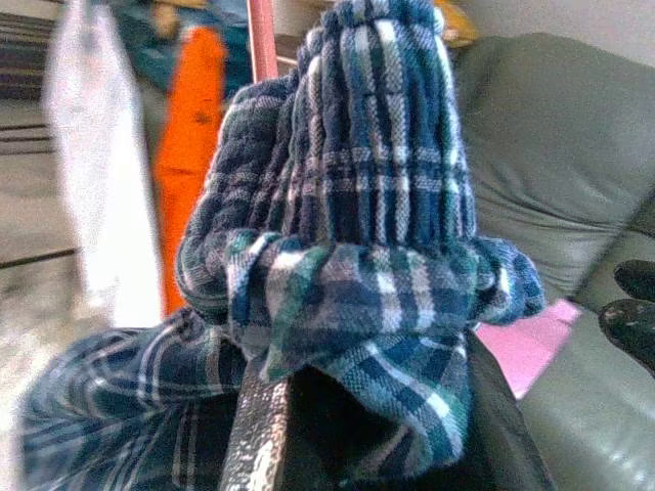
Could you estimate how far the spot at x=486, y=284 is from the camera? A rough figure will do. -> around 6 cm
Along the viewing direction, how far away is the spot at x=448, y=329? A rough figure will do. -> around 6 cm
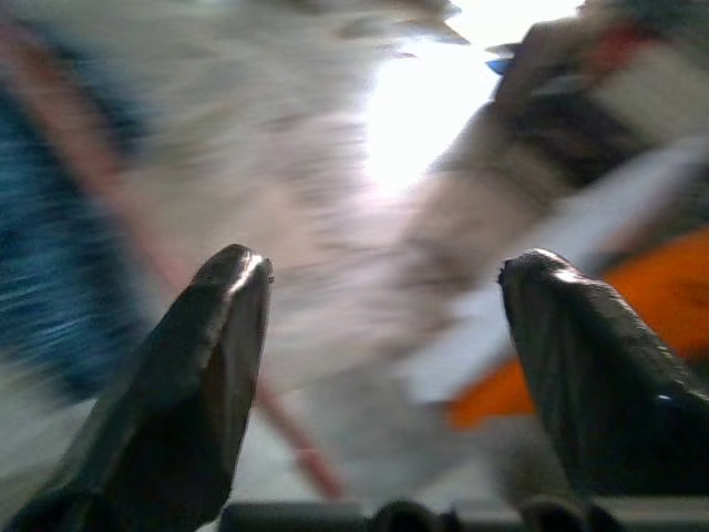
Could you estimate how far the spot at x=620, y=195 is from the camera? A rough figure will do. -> around 95 cm
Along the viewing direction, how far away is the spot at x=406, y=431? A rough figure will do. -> around 97 cm
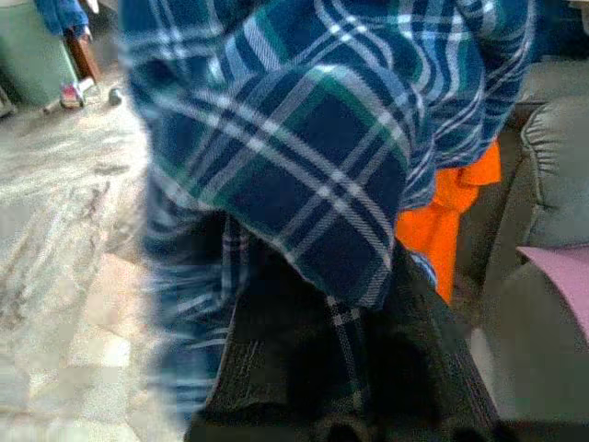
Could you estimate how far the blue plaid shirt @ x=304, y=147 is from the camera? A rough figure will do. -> around 6 cm
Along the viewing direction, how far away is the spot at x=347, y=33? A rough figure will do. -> around 7 cm
